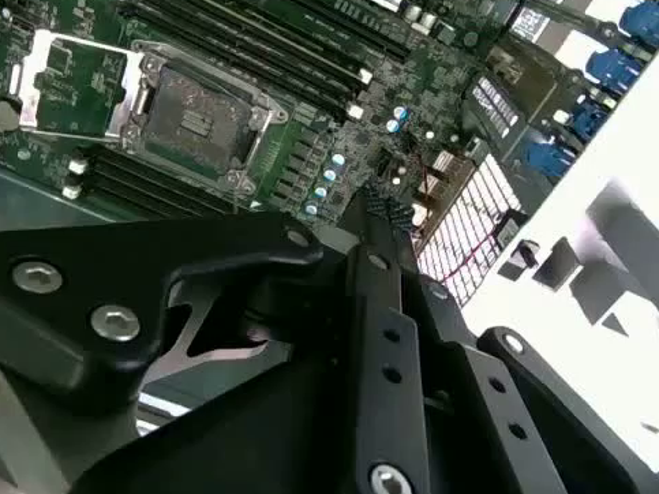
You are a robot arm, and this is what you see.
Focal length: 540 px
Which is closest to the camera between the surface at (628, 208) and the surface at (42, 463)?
When the surface at (628, 208) and the surface at (42, 463) are compared by distance to the camera, the closer is the surface at (42, 463).
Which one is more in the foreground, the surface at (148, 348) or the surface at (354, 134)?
In this photo, of the surface at (148, 348) and the surface at (354, 134), the one closer to the camera is the surface at (148, 348).
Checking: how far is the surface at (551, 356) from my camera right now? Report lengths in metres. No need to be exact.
Measured from the camera, the surface at (551, 356) is 0.46 m away.
